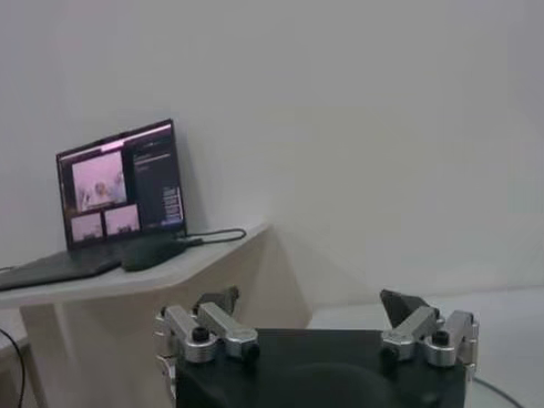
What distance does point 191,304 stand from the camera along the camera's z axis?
34.48 inches

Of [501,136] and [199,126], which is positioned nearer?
[501,136]

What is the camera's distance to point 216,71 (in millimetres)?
774

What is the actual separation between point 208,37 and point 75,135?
432 millimetres

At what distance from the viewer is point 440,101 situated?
2.043 ft

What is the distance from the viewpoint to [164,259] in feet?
1.843

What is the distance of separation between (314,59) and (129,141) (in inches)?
17.85

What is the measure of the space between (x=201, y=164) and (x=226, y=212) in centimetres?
11.9

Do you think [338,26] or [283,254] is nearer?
[338,26]

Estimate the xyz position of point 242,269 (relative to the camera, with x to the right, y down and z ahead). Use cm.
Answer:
(-6.4, 14.6, 81.3)

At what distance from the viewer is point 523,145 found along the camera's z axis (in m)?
0.583

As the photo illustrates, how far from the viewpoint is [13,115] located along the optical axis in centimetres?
100.6

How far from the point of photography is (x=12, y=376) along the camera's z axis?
1078 mm

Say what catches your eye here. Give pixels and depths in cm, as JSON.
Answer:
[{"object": "laptop", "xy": [119, 184], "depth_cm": 86.3}]

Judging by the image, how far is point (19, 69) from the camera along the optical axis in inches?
38.44

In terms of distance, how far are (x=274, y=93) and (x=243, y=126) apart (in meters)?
0.095

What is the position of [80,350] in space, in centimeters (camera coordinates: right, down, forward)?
(-52.0, 40.0, 102.0)

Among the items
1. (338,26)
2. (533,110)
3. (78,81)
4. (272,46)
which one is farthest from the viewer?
(78,81)
